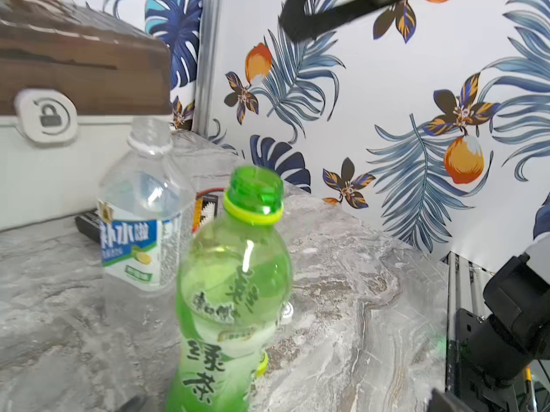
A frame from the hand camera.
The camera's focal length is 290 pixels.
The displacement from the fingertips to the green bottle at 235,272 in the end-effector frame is 3.2 centimetres to the left, 0.5 centimetres up and 7.2 centimetres forward.
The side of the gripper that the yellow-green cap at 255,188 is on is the left.
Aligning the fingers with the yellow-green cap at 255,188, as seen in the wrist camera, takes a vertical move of 4.4 centimetres up.
